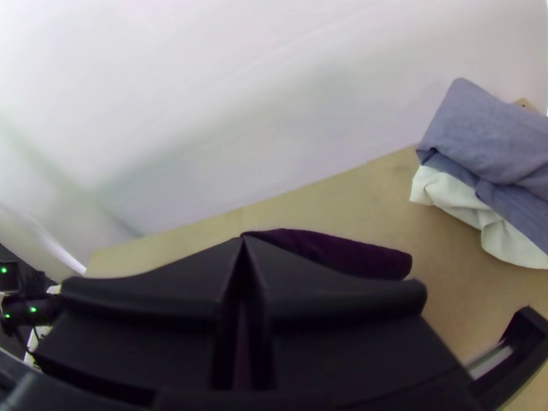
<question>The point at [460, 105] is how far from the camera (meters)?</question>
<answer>~0.234m</answer>
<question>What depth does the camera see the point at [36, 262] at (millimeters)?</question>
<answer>~985mm</answer>
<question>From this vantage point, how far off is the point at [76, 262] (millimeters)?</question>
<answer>~928mm</answer>
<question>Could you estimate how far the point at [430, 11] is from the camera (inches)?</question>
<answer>~10.8in</answer>
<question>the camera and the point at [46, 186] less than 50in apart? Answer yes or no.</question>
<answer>Yes</answer>
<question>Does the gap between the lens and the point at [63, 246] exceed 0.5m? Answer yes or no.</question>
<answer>Yes</answer>
